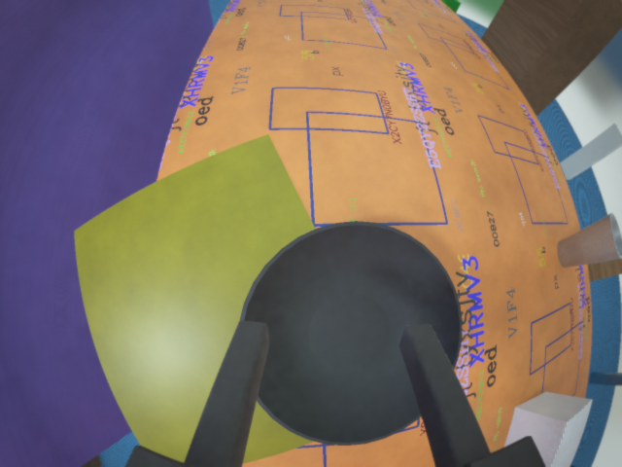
For the bowl at x=348, y=330 and the surface at x=346, y=99, which is farther from the camera?
Answer: the surface at x=346, y=99
From where this photo was taken, how far away is the cup at x=577, y=243?
Answer: It's roughly 200 mm from the lens.
At what distance from the camera does the surface at x=192, y=154 appear?
Answer: Close to 233 mm.
